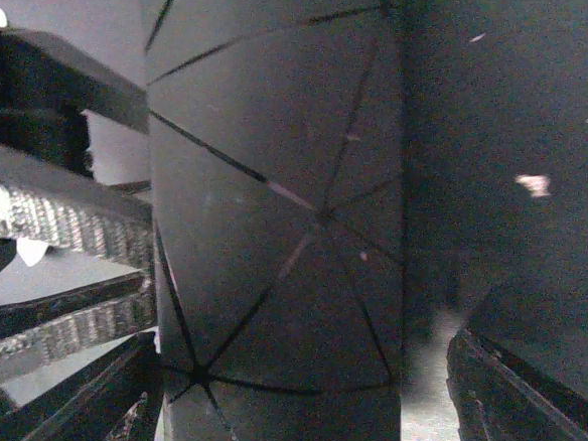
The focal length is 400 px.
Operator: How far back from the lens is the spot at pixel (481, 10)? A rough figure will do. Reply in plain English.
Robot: In this image, the depth of the spot at pixel (481, 10) is roughly 90 millimetres.
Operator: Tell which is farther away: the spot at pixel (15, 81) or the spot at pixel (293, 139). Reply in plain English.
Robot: For the spot at pixel (15, 81) versus the spot at pixel (293, 139), the deeper object is the spot at pixel (15, 81).
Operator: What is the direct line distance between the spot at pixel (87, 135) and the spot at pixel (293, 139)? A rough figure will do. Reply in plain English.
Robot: The 3D distance between the spot at pixel (87, 135) and the spot at pixel (293, 139) comes to 102 millimetres.
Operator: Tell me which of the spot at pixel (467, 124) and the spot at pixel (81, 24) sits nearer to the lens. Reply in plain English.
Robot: Comparing the spot at pixel (467, 124) with the spot at pixel (81, 24), the nearer to the camera is the spot at pixel (467, 124).
